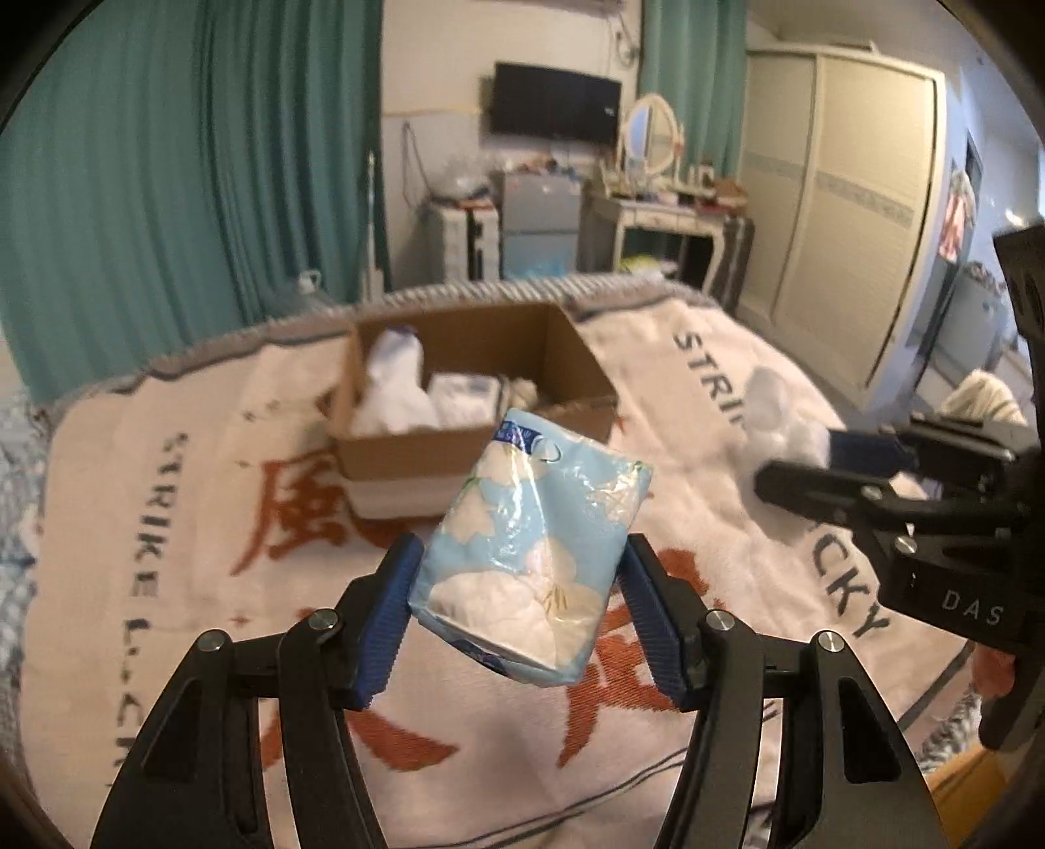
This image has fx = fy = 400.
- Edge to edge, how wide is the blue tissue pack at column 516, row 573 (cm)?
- 5 centimeters.
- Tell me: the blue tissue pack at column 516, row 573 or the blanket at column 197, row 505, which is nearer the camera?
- The blue tissue pack.
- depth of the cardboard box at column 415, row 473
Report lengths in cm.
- 28 centimeters.
